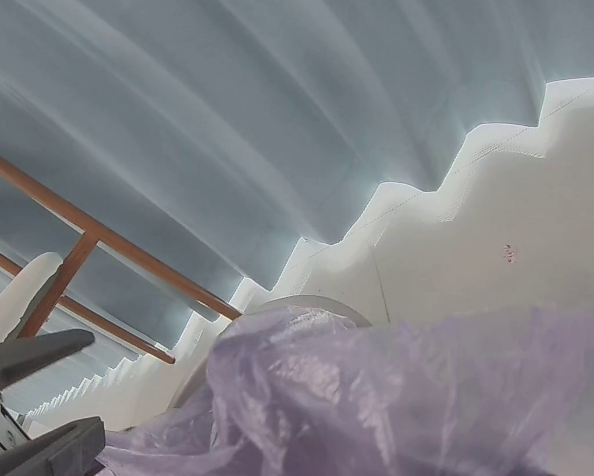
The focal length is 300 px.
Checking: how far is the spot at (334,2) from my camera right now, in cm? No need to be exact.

Close to 38 cm.

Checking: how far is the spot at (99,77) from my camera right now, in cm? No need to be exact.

Close to 42 cm.

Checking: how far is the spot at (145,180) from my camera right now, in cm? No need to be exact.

Close to 48 cm.

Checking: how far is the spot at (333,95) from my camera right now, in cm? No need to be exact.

Close to 47 cm.

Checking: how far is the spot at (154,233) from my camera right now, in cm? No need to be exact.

Close to 61 cm.

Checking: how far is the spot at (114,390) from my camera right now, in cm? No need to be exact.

Close to 88 cm.

